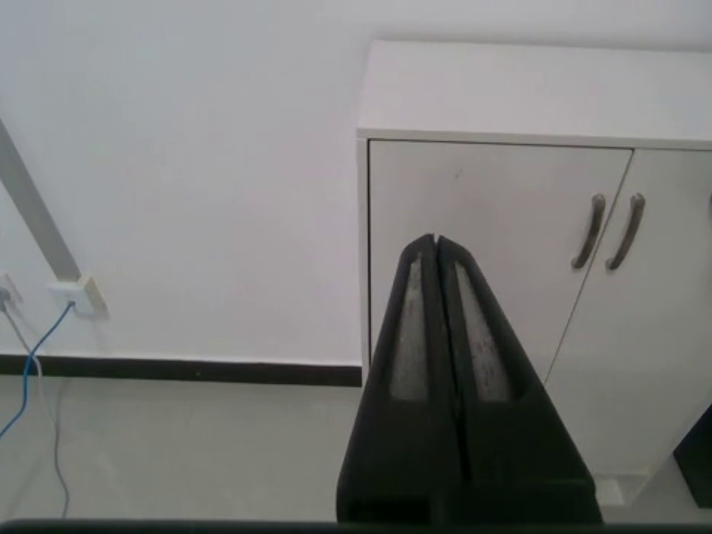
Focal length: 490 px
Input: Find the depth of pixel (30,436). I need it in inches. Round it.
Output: Somewhere near 45 in.
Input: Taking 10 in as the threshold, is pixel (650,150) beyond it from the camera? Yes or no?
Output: Yes.
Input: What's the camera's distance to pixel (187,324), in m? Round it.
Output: Close to 1.10 m.
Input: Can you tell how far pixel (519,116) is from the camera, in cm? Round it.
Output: Roughly 47 cm.
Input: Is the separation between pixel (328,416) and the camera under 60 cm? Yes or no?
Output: No.
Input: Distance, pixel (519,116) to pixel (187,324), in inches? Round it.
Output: Approximately 34 in.
